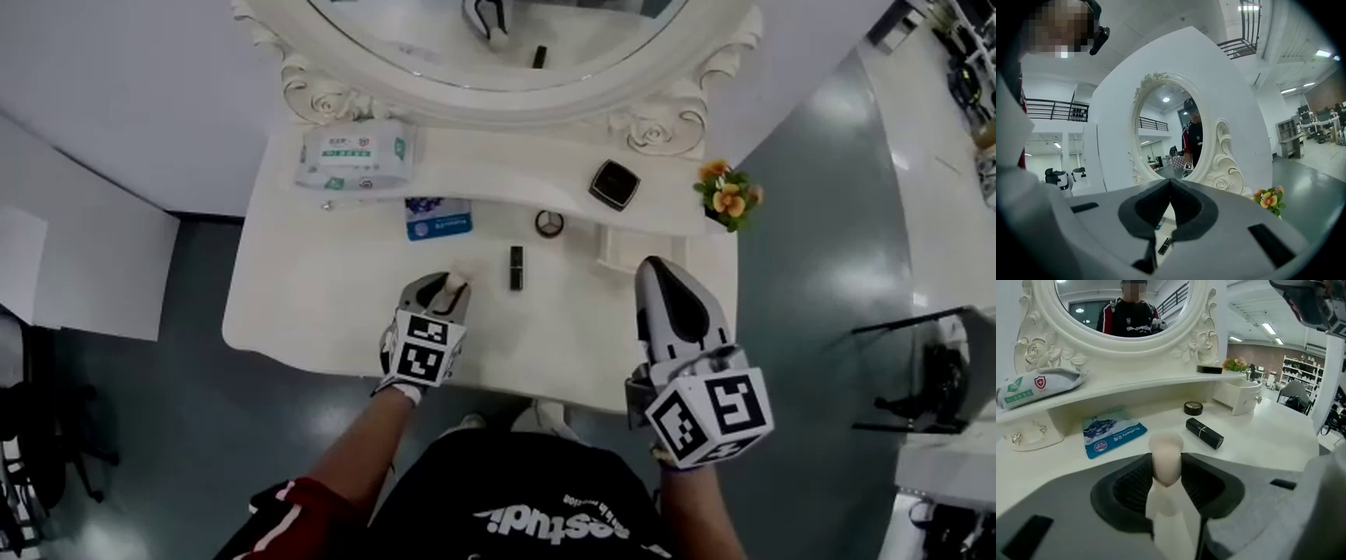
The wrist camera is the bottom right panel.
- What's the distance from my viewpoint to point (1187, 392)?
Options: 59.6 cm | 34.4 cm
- 34.4 cm
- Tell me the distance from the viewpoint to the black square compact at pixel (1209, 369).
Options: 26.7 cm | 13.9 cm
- 26.7 cm
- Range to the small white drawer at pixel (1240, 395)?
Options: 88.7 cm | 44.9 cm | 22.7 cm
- 22.7 cm
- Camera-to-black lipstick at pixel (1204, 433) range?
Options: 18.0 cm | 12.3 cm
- 18.0 cm
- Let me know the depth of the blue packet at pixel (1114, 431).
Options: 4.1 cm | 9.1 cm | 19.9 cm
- 19.9 cm
